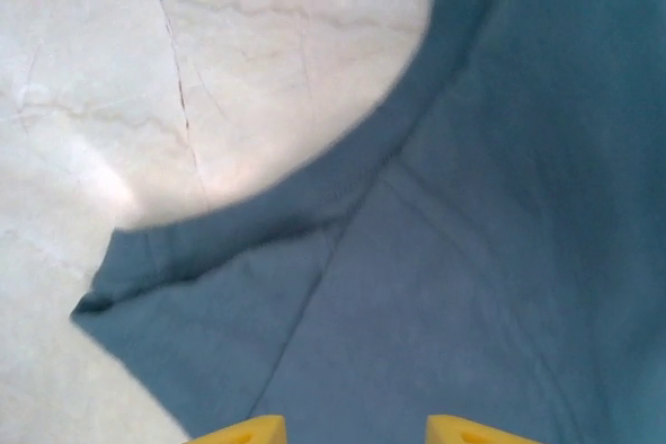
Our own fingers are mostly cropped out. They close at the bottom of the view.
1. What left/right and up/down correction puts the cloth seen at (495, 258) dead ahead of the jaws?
Move 5.3 cm to the right and 0.4 cm up to align with the cloth.
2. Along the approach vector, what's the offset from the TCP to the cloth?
The cloth is 8.3 cm ahead.
